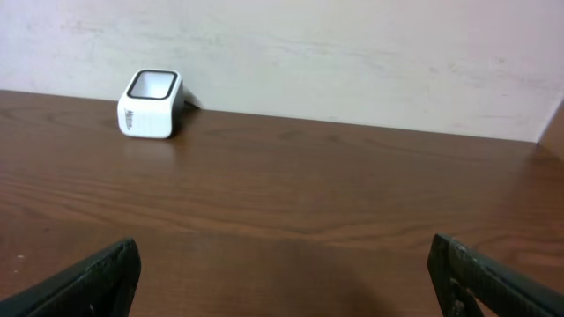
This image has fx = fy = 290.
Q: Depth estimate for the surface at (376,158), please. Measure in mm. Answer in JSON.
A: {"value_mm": 488}
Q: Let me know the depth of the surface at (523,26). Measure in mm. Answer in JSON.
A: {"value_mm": 493}
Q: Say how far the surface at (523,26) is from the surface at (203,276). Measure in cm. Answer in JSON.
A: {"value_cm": 64}
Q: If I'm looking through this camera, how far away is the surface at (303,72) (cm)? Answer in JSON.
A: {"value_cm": 56}
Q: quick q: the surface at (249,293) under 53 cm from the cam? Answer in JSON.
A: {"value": true}
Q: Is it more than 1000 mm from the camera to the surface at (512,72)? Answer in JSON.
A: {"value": false}
